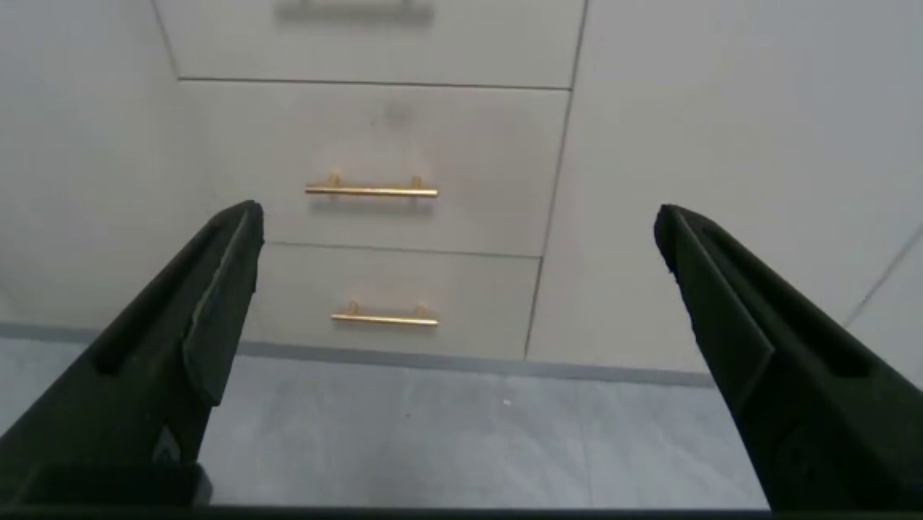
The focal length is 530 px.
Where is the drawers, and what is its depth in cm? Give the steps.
Location: (379, 144)
Endpoints: (211, 163), (553, 173)
Size in the image = sqrt((553 - 211)**2 + (173 - 163)**2) = 342 px
Physical size ~ 39.9 cm
Distance = focal length * physical size / size in the image = 530 * 39.9 / 342 = 61.8 cm
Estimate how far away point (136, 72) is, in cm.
55.9
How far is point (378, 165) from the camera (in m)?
0.60
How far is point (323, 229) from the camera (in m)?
0.68
